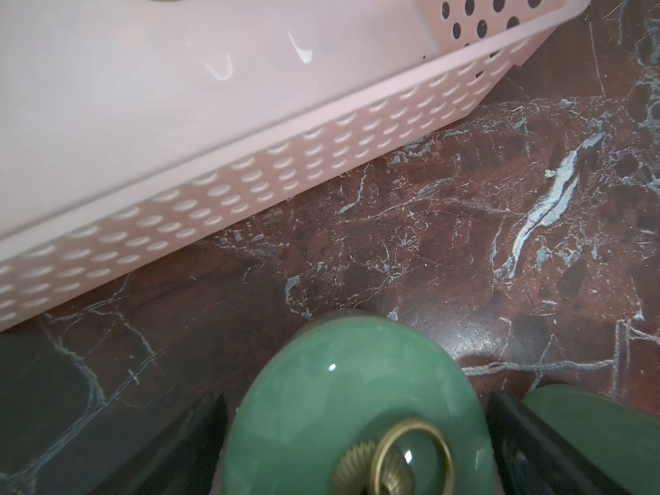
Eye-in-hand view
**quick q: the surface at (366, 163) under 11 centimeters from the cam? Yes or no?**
no

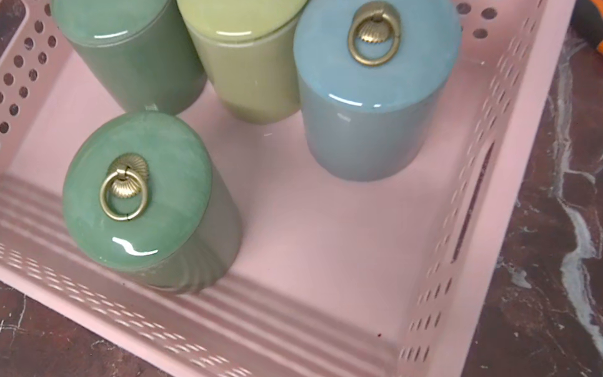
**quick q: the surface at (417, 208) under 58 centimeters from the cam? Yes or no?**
yes

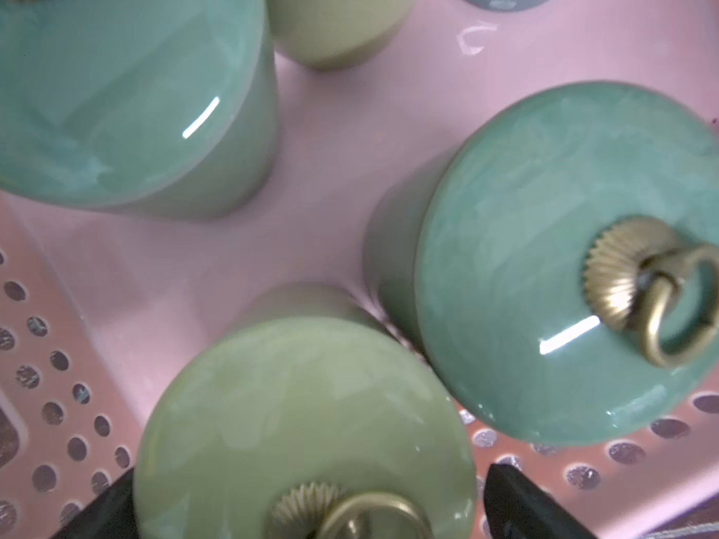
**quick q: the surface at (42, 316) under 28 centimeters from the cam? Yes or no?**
yes

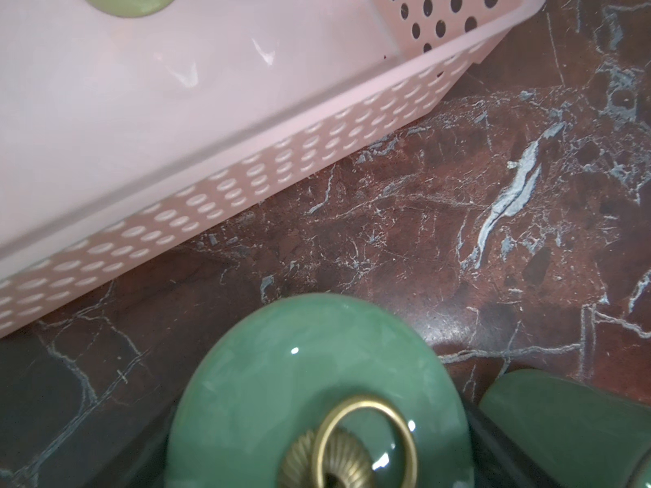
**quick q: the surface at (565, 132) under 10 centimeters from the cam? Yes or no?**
no

